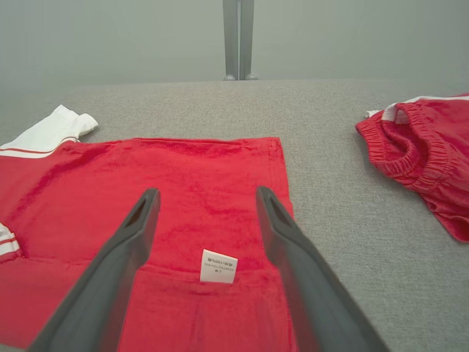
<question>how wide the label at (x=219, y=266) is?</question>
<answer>The real-world width of the label at (x=219, y=266) is close to 2.5 centimeters.</answer>
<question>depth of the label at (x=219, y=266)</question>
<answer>In this image, the depth of the label at (x=219, y=266) is roughly 17.7 centimeters.</answer>
